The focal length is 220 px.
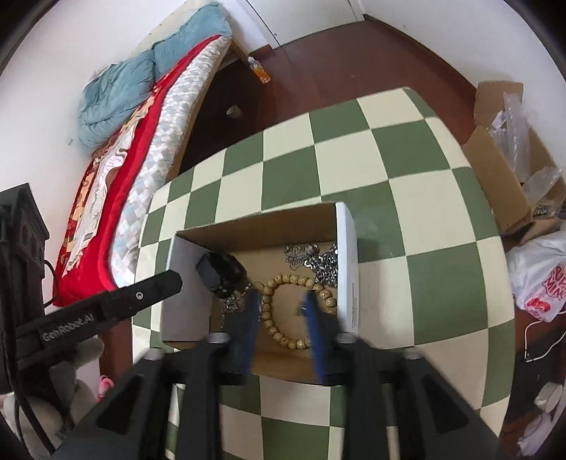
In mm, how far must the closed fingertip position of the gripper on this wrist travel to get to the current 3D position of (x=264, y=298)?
95

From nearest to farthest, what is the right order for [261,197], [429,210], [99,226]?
1. [429,210]
2. [261,197]
3. [99,226]

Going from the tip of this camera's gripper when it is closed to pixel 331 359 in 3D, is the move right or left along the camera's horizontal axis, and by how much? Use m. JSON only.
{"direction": "right", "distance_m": 0.017}

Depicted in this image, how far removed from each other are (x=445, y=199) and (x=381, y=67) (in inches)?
47.56

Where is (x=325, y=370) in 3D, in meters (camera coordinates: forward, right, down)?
(0.064, 0.015, 0.044)

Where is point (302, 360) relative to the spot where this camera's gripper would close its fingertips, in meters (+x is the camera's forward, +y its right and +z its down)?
(0.050, 0.018, 0.074)

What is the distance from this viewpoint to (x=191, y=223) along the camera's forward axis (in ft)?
1.076

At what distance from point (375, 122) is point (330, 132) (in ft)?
0.205

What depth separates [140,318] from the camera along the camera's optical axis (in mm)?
328

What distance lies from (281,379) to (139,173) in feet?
2.094

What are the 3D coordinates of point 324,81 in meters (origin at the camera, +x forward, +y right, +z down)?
(0.978, 0.244, -0.903)

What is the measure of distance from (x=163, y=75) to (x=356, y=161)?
6.299 ft

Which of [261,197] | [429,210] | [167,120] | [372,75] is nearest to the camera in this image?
[429,210]

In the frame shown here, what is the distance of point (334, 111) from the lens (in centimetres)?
26.7

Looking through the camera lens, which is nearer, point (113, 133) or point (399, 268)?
point (399, 268)

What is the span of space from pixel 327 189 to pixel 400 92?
0.651 feet

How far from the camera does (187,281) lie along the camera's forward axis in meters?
0.226

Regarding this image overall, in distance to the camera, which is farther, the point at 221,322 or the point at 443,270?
the point at 221,322

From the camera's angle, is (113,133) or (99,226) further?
(113,133)

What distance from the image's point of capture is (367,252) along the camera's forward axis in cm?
19.3

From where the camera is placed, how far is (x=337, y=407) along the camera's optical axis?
0.507 ft

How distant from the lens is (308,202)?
9.44 inches

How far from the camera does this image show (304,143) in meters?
0.270

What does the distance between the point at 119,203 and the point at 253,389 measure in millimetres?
547

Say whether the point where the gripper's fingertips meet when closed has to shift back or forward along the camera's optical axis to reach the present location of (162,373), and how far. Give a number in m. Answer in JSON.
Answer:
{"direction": "back", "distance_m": 0.072}

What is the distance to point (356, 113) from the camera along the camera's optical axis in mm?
247

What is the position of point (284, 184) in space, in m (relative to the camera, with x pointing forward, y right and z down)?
(0.263, 0.005, -0.068)
